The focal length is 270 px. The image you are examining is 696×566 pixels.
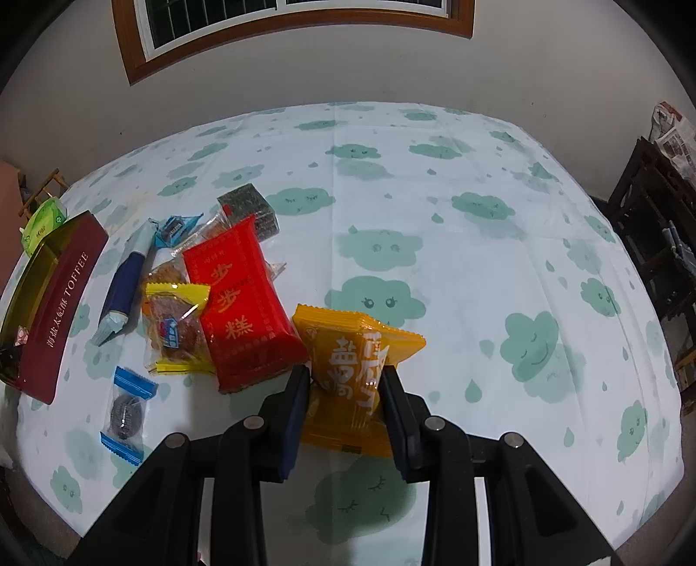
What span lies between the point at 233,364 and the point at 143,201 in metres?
0.31

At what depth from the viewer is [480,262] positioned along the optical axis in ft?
0.63

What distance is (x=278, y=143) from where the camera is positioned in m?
0.32

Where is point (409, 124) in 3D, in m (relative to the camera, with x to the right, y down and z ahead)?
(0.106, -0.277, 0.345)

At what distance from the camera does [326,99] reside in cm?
89.1

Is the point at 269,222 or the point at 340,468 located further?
the point at 269,222

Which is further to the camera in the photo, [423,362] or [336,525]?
[423,362]

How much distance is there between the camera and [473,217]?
220 millimetres

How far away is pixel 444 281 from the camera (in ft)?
0.60

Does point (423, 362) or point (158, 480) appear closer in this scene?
point (158, 480)

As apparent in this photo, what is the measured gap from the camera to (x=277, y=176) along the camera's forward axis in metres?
0.27

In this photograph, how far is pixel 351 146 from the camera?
300mm

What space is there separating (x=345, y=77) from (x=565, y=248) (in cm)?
107.3

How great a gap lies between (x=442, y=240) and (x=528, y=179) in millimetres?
211

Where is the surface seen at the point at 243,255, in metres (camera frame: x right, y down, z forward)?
(-0.063, -0.029, 0.159)

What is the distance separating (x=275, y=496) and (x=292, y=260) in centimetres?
16.0

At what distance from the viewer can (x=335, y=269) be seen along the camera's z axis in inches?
7.54

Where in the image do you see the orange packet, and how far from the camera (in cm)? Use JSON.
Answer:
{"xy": [355, 370], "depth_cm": 10.3}
